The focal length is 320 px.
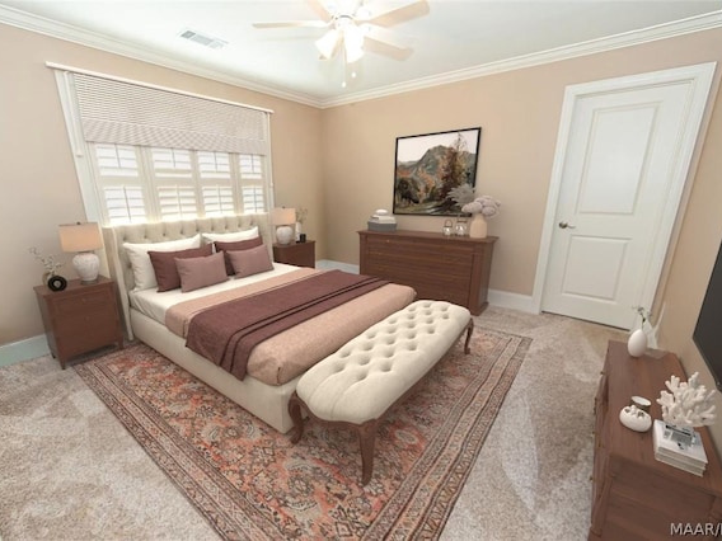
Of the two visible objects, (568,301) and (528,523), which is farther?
(568,301)

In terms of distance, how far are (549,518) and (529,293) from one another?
2.66 meters

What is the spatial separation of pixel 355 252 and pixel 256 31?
10.1 ft

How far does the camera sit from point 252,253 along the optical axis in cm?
332

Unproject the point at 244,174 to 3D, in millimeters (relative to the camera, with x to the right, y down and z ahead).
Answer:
(-1475, -1209, 3964)

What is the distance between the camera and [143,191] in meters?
3.07

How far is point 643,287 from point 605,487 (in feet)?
8.82

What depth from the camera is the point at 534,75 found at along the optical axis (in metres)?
3.28

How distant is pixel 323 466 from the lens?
5.42 feet

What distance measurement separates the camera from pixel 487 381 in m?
2.44

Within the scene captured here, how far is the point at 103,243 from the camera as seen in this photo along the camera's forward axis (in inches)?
107

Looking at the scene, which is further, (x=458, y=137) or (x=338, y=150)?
(x=338, y=150)

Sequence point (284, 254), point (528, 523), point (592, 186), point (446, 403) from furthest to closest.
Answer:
point (284, 254) > point (592, 186) > point (446, 403) > point (528, 523)

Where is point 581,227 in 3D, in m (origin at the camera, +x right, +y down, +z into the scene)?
(2.24, -0.44, 3.37)

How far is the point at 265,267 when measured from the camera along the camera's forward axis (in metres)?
3.40

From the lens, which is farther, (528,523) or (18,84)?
(18,84)

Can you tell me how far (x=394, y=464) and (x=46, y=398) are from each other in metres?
2.38

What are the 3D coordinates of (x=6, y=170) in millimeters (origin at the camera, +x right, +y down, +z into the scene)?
(-2720, -766, 2337)

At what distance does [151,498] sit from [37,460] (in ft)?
2.52

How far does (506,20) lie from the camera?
2528mm

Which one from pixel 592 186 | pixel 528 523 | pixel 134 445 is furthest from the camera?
pixel 592 186

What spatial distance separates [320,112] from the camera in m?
4.86

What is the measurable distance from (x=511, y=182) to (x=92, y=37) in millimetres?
4152
